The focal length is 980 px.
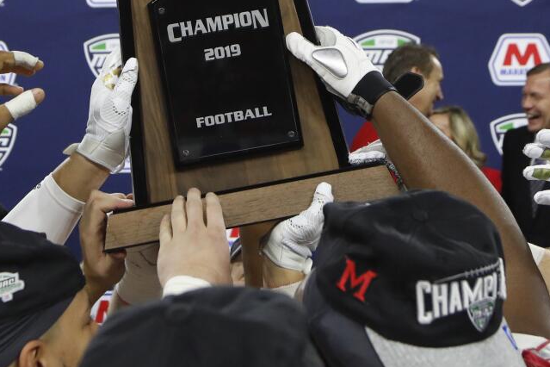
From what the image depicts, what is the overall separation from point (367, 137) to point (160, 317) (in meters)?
2.65

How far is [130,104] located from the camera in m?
1.85

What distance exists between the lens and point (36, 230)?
6.01 ft

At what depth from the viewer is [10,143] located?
451 centimetres

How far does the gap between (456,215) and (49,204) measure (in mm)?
952

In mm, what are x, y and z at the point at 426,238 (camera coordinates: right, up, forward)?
(166, -60, 1093)

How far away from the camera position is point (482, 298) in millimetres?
1079

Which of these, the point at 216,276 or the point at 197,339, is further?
the point at 216,276

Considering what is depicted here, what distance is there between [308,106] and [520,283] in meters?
0.60

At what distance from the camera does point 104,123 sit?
5.95ft

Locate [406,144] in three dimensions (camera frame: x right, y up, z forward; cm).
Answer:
(21, 6, 162)

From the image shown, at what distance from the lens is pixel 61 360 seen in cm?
135

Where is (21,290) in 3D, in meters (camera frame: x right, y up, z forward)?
(-0.34, -0.15, 1.33)

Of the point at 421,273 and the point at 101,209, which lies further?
the point at 101,209

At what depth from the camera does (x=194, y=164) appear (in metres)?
1.88

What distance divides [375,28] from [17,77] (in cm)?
174

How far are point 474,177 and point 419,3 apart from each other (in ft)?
10.4

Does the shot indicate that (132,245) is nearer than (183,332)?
No

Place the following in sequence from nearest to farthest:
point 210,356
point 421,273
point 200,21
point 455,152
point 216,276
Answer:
point 210,356 < point 421,273 < point 216,276 < point 455,152 < point 200,21

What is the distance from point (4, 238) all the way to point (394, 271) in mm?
580

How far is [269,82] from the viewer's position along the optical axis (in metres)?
1.89

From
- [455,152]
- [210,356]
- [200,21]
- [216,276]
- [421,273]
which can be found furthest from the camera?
[200,21]

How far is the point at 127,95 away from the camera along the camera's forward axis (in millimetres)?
1830
